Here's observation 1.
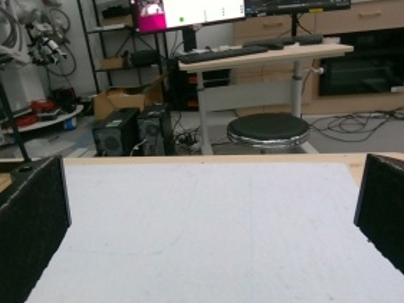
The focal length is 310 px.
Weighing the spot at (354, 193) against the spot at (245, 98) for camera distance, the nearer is the spot at (354, 193).
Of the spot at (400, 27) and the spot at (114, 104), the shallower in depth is the spot at (400, 27).
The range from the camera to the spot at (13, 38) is 2.56 meters.
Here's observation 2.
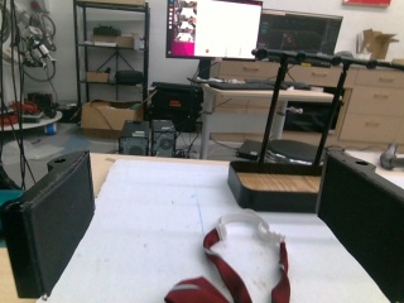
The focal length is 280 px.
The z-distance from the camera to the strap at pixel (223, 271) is 0.23 meters.
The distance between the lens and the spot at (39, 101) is 2.70 meters.
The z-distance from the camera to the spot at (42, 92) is 2.82 meters.
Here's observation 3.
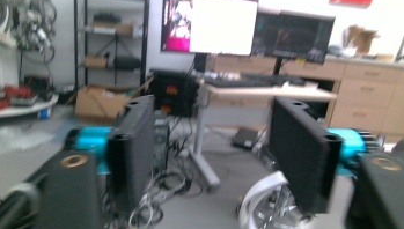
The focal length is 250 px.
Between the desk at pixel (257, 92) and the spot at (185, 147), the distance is 0.88 meters.
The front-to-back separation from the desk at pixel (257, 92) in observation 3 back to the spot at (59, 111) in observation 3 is 1.10 meters.
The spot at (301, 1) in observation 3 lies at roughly 2.79 meters from the camera.
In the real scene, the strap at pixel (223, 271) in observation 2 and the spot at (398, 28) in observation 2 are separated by 3.79 meters, point to point.
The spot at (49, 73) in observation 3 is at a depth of 2.70 meters.
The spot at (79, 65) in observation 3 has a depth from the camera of 2.59 meters.
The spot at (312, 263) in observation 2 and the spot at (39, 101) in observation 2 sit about 3.09 meters from each other.
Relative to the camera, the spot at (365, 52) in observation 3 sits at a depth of 2.91 meters.
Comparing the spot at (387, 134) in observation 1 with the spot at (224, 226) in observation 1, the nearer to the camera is the spot at (224, 226) in observation 1.
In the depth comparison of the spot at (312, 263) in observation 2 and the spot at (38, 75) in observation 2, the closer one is the spot at (312, 263) in observation 2.
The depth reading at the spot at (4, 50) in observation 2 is 2.11 meters.
